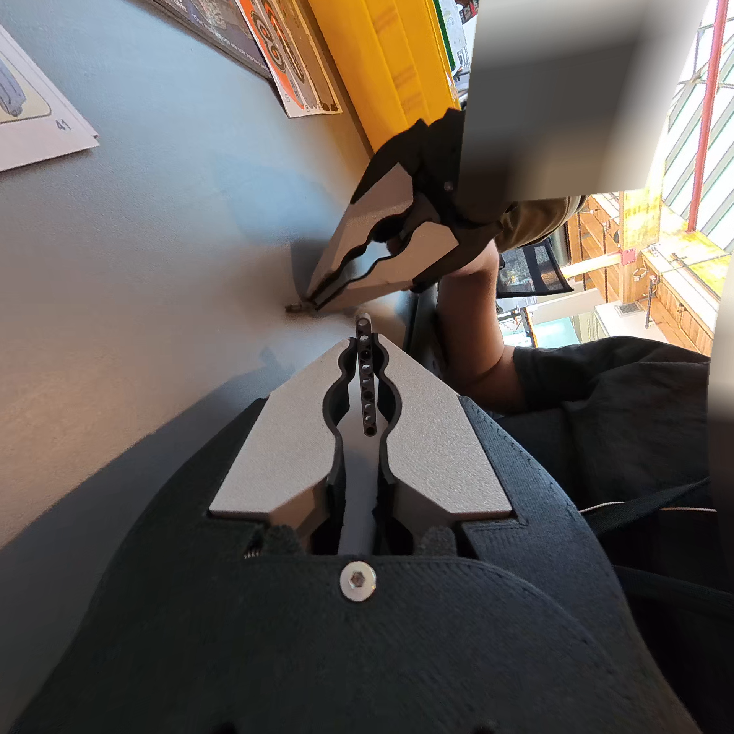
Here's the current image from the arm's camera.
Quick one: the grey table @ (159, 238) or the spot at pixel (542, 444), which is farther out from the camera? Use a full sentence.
Comparing the grey table @ (159, 238) and the spot at pixel (542, 444), the more distant object is the spot at pixel (542, 444).

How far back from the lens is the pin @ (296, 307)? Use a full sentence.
The pin @ (296, 307) appears at a camera distance of 18.7 cm.

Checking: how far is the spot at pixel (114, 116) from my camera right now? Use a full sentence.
The distance between the lens and the spot at pixel (114, 116) is 11.8 cm.

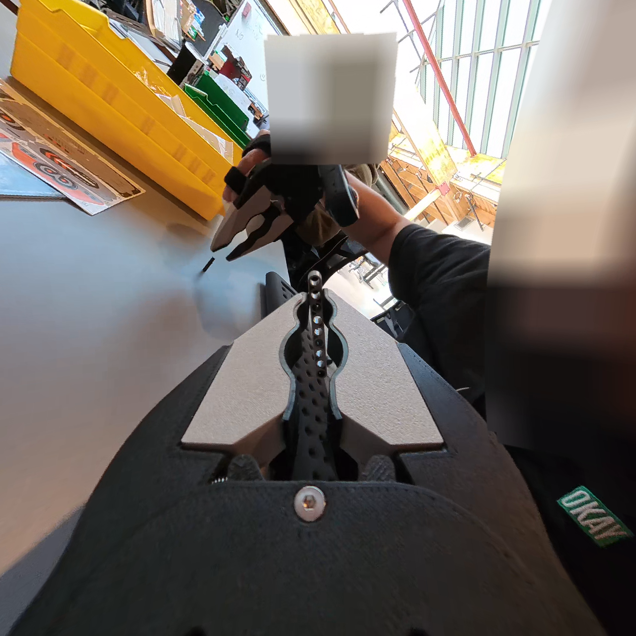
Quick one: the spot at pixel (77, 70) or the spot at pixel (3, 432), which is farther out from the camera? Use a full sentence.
Comparing the spot at pixel (77, 70) and the spot at pixel (3, 432), the more distant object is the spot at pixel (77, 70).

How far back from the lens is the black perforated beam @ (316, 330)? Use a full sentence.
The black perforated beam @ (316, 330) appears at a camera distance of 15.5 cm.

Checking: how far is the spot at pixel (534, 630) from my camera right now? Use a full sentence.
The distance between the lens and the spot at pixel (534, 630) is 3.7 cm.

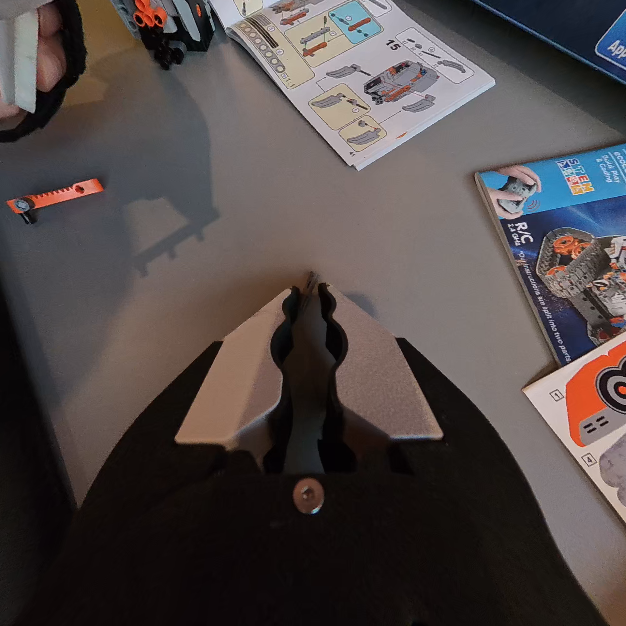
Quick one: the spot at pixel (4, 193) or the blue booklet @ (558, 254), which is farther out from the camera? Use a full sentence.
Comparing the spot at pixel (4, 193) and the blue booklet @ (558, 254), the more distant object is the spot at pixel (4, 193).

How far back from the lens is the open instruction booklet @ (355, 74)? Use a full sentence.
The open instruction booklet @ (355, 74) appears at a camera distance of 20.1 cm.

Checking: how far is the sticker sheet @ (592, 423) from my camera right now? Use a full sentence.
The distance between the lens and the sticker sheet @ (592, 423) is 12.3 cm.

